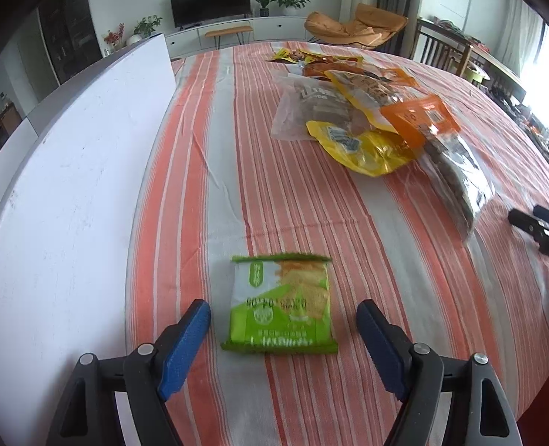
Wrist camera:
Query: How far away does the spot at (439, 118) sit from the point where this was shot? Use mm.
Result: approx. 150 mm
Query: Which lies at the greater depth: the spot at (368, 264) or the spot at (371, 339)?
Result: the spot at (368, 264)
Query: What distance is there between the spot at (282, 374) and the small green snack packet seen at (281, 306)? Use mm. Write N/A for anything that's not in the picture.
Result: approx. 35 mm
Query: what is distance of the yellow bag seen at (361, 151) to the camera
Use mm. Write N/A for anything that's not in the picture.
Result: approx. 145 mm
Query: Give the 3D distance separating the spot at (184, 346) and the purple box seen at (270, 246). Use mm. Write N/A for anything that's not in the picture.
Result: N/A
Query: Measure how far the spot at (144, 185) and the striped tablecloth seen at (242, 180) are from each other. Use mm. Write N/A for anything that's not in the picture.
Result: approx. 85 mm
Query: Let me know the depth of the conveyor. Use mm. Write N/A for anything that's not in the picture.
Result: N/A
